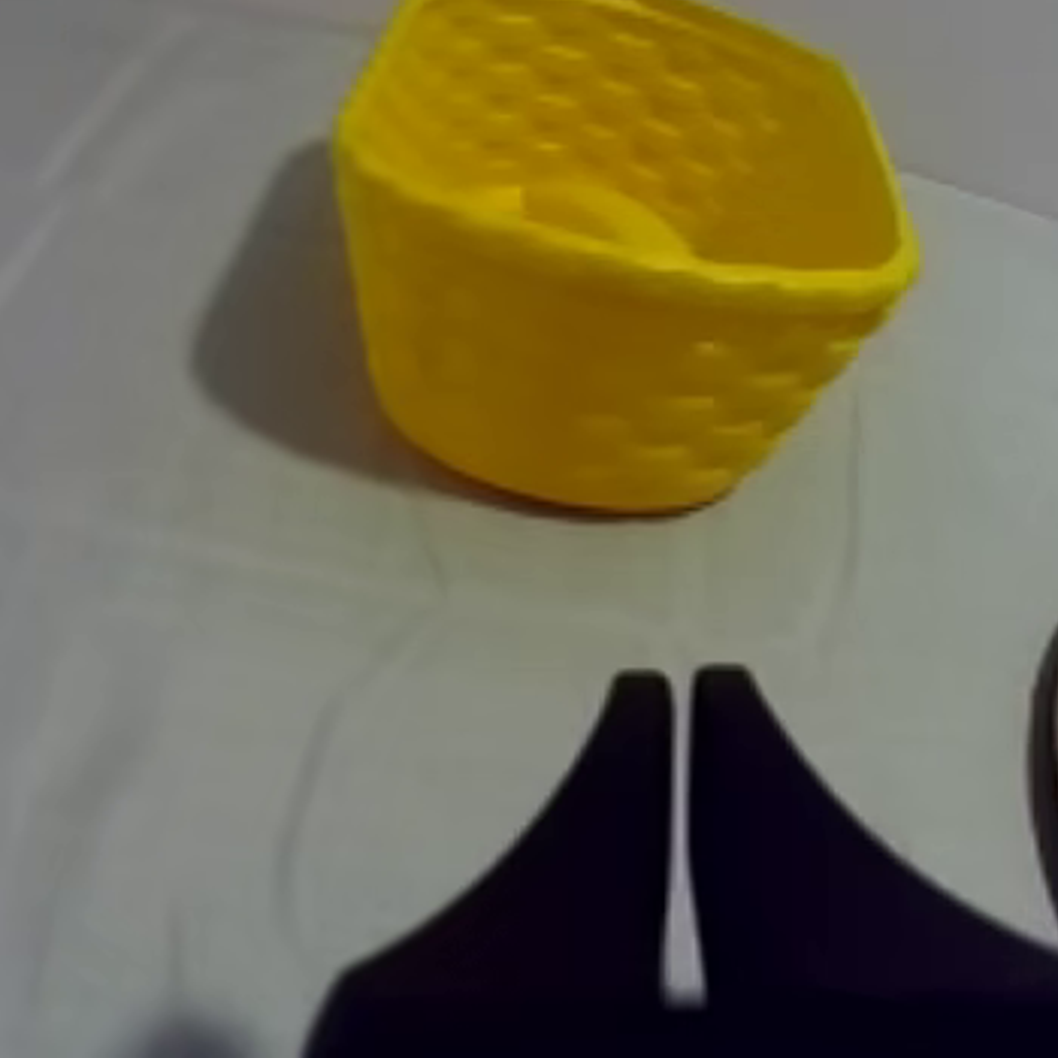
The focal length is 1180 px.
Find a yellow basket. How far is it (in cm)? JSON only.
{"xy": [533, 291], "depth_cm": 32.4}
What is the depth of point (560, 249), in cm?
31.3
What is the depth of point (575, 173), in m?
0.53
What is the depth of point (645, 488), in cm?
39.8
